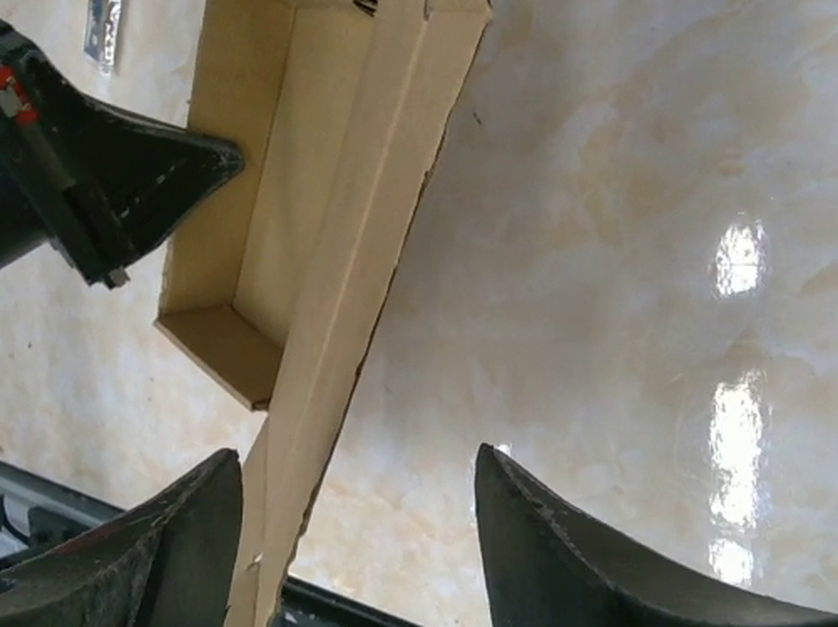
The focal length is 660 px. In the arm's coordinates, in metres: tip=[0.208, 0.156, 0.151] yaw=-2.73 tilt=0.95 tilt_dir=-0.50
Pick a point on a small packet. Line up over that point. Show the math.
Small packet: at (102, 56)
Where the gripper would land: (600, 376)
Gap right in the picture ≈ -0.343 m
Gap up in the picture ≈ 0.174 m
Picture right, in the arm's axes = (cos(yaw), sin(yaw)) = (cos(-2.73), sin(-2.73)) = (-0.916, -0.400)
Picture up, in the arm's axes = (-sin(yaw), cos(yaw)) = (0.400, -0.916)
Move = gap right · picture right + gap up · picture up = -0.343 · (-0.916, -0.400) + 0.174 · (0.400, -0.916) = (0.384, -0.022) m
Target = tip + move = (0.208, 0.156) + (0.384, -0.022) = (0.592, 0.134) m
Length of the move = √(0.384² + (-0.022)²) = 0.385 m
Lined up before moving (within 0.02 m)? 0.385 ≥ 0.02, so no
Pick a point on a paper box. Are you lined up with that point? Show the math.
Paper box: at (333, 81)
Where the gripper would land: (600, 376)
Gap right in the picture ≈ -0.134 m
Gap up in the picture ≈ 0.127 m
Picture right, in the arm's axes = (cos(yaw), sin(yaw)) = (cos(-2.73), sin(-2.73)) = (-0.916, -0.400)
Picture up, in the arm's axes = (-sin(yaw), cos(yaw)) = (0.400, -0.916)
Move = gap right · picture right + gap up · picture up = -0.134 · (-0.916, -0.400) + 0.127 · (0.400, -0.916) = (0.174, -0.063) m
Target = tip + move = (0.208, 0.156) + (0.174, -0.063) = (0.382, 0.093) m
Length of the move = √(0.174² + (-0.063)²) = 0.185 m
Lined up (within 0.02 m)? 0.185 ≥ 0.02, so no
